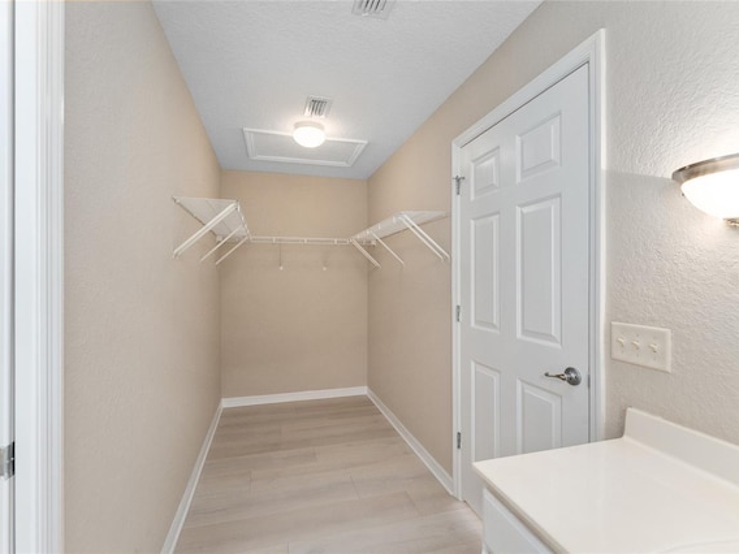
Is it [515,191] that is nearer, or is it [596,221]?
[596,221]

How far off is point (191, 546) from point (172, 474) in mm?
373

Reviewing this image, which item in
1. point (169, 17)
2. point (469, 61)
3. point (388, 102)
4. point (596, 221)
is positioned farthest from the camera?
point (388, 102)

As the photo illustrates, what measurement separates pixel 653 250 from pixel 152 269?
183 centimetres

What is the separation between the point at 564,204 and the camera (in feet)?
4.43

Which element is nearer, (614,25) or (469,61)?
(614,25)

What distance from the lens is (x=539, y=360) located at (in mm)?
1491

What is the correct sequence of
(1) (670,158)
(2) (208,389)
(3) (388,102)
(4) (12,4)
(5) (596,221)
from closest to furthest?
(4) (12,4) < (1) (670,158) < (5) (596,221) < (3) (388,102) < (2) (208,389)

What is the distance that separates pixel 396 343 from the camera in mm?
3098

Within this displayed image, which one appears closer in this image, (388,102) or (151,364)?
(151,364)

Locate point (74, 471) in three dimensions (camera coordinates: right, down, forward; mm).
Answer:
(-761, 502, 851)

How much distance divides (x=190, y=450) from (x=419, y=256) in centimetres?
204

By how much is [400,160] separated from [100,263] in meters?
2.49

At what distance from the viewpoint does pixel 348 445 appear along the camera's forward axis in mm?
2735

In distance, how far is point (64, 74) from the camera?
31.4 inches

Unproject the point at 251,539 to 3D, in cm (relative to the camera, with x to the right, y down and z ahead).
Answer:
(-62, 138, 175)

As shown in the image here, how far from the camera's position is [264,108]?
227cm

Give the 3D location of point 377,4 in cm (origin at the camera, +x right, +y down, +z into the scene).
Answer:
(4, -116, 143)

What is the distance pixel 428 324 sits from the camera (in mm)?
2466

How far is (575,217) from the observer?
130cm

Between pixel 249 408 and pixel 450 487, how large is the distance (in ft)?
7.30

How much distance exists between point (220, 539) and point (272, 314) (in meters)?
2.20

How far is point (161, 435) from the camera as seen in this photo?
156 cm
